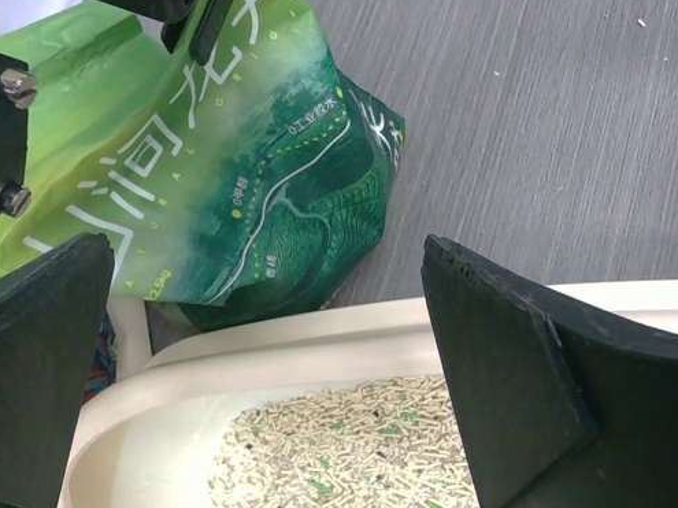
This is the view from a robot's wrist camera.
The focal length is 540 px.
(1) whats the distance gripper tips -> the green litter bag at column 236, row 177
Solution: About 12.2 cm.
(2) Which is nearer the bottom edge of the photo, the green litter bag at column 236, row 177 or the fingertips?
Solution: The fingertips.
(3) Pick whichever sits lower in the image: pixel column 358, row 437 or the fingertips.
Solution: Pixel column 358, row 437.
